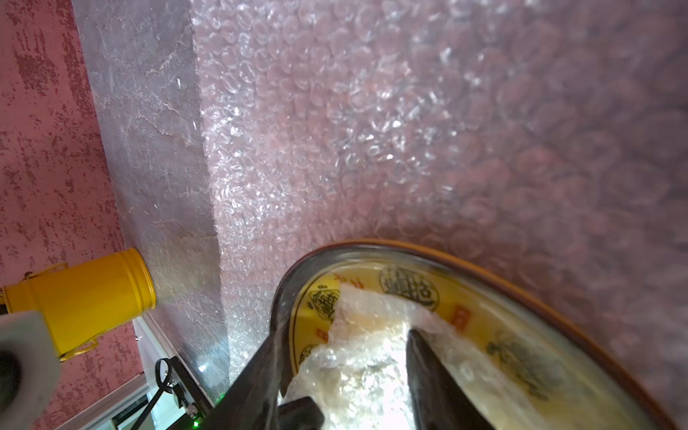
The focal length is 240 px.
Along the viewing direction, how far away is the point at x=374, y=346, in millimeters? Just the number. 99
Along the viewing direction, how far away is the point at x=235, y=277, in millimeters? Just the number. 187
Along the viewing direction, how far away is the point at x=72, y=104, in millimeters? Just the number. 331
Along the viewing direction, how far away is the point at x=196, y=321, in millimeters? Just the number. 268
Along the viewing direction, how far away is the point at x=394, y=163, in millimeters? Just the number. 90
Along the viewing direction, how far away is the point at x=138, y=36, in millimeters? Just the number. 186
